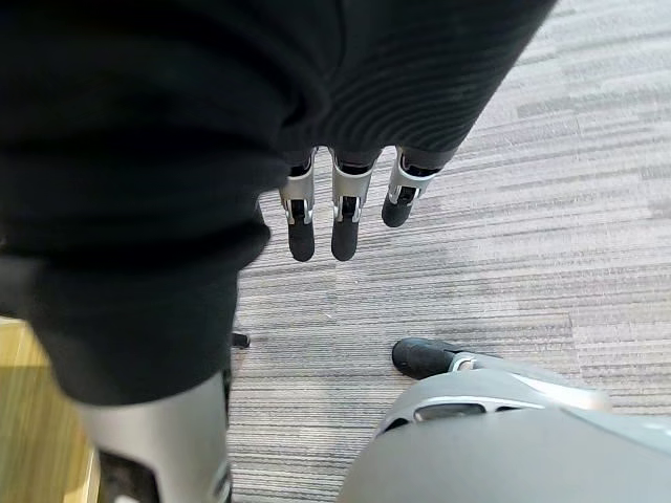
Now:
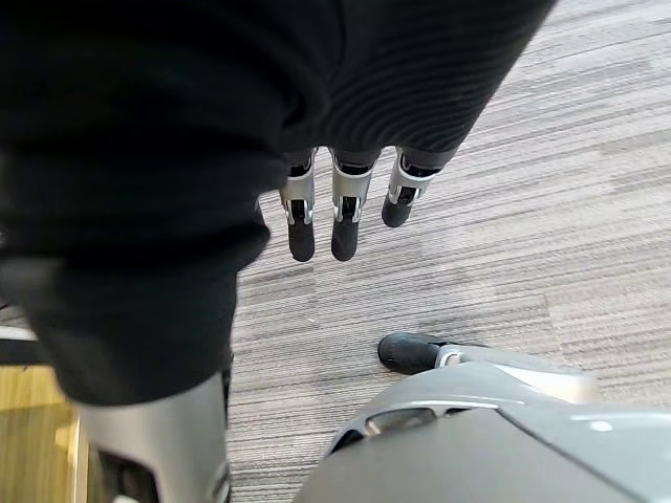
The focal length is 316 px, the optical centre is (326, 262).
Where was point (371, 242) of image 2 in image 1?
[395, 245]
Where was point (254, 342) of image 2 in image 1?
[271, 330]
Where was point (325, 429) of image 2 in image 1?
[332, 423]
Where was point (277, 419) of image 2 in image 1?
[286, 408]
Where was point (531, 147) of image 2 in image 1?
[568, 164]
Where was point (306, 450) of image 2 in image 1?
[311, 441]
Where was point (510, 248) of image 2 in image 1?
[537, 264]
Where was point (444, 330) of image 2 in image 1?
[461, 340]
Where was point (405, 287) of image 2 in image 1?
[425, 293]
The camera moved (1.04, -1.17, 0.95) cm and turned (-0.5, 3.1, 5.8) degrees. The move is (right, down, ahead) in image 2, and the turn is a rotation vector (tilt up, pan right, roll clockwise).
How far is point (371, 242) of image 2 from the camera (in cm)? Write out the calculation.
In image 1: (395, 245)
Lens distortion: small
Without the rotation = (395, 245) rotated by (0.5, -3.1, -5.8) degrees = (375, 236)
Shift in y = 236 - 242 = -6 px, too small to triangulate
Estimated depth ≈ 58.8 cm
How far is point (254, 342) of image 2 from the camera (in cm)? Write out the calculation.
In image 1: (271, 330)
Lens distortion: small
Without the rotation = (271, 330) rotated by (0.5, -3.1, -5.8) degrees = (260, 334)
Shift in y = 334 - 342 = -8 px, too small to triangulate
Estimated depth ≈ 60.7 cm
